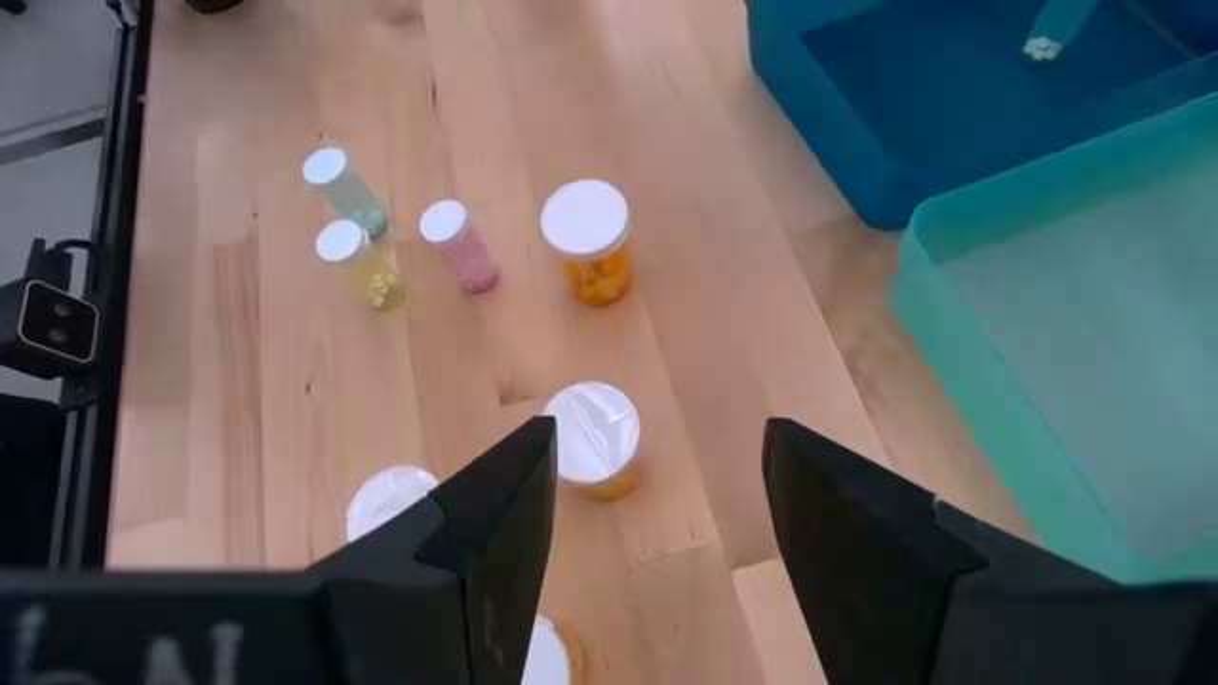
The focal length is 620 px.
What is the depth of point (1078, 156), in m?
0.31
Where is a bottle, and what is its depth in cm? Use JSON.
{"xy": [446, 229], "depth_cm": 32.5}
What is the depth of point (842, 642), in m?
0.08
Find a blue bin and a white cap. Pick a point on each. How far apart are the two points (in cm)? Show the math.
Blue bin: pixel (923, 107), depth ≈ 39.6 cm
White cap: pixel (585, 212), depth ≈ 31.7 cm
Gap across the image ≈ 23.1 cm
Depth gap = 39.6 − 31.7 = 7.9 cm
Total distance = √(gap across the image² + depth gap²) = √(23.1² + 7.9²) = 24.4 cm
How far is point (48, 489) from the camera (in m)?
0.36
